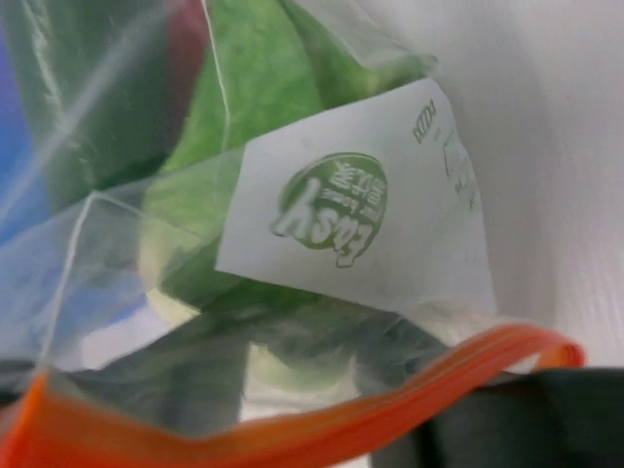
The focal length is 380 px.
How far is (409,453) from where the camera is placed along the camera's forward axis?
5.9 centimetres

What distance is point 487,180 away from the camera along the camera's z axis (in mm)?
134

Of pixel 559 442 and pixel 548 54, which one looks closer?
pixel 559 442

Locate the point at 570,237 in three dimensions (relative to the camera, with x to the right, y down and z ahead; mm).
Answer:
(81, 0, 118)

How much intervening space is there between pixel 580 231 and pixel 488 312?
1.49 inches

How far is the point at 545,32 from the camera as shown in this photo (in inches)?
4.59

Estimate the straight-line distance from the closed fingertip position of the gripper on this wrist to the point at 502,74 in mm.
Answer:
103

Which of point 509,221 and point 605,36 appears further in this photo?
point 509,221

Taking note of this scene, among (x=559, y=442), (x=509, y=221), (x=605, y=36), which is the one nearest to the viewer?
(x=559, y=442)

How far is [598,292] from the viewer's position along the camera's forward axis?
0.375ft

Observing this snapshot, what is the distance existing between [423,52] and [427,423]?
13.6 centimetres

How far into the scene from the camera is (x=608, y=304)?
0.371 feet

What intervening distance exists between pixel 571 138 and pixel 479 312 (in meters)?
0.06

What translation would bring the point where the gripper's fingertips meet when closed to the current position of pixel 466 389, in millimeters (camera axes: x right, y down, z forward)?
(21, -3, -108)

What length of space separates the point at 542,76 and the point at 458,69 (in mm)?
28

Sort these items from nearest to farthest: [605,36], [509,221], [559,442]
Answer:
[559,442] < [605,36] < [509,221]

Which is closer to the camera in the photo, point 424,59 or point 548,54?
point 548,54

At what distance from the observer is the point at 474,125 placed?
0.13 meters

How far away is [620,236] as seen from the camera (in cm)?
10.9

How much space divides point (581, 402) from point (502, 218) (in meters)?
0.11

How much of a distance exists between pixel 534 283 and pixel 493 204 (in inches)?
1.17

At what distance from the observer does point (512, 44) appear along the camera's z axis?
0.404ft

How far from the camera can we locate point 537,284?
0.13m

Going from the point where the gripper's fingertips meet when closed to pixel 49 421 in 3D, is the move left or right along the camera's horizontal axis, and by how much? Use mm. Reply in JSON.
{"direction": "left", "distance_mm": 18}

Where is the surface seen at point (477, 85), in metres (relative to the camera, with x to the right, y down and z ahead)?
(0.058, -0.053, 0.132)

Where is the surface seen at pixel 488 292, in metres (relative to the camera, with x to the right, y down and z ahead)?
(0.061, 0.019, 0.131)
